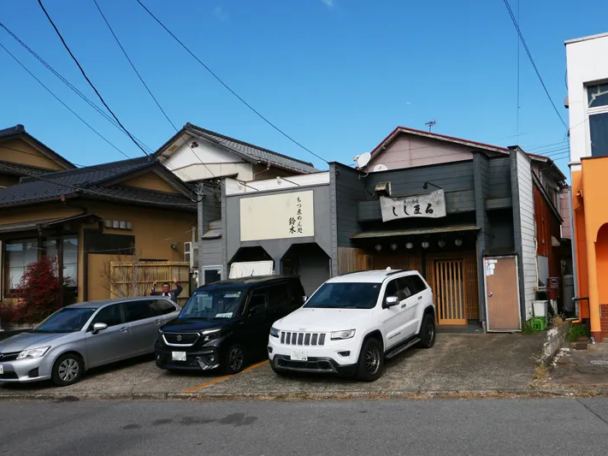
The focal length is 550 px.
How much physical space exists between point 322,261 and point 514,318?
237 inches

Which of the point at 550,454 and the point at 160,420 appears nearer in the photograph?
the point at 550,454

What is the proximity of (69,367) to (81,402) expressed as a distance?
161 cm

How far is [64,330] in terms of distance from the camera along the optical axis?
452 inches

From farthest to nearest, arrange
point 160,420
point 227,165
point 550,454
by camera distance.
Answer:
point 227,165, point 160,420, point 550,454

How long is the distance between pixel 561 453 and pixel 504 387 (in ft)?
10.0

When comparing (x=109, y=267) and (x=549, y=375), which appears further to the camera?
(x=109, y=267)

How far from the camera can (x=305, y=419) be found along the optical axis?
7.33 metres

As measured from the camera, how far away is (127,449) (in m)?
6.46

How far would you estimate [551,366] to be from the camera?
963cm

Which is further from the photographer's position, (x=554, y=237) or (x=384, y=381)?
(x=554, y=237)

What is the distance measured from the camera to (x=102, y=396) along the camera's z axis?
9914 millimetres

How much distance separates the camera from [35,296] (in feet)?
60.3

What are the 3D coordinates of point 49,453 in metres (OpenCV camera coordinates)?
(-2.94, 2.61, 6.47)

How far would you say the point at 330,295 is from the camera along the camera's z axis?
10997 mm

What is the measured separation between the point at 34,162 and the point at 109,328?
21339 millimetres

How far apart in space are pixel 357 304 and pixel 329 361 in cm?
163

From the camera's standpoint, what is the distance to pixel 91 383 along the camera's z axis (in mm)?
10985

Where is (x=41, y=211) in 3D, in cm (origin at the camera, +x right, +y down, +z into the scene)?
(-959, -59, 2047)

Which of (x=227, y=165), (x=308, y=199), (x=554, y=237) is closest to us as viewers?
(x=308, y=199)

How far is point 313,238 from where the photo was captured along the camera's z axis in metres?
15.9

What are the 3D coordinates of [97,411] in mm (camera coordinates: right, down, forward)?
(-3232, 2873, 8763)

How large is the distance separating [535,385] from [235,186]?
1154 centimetres
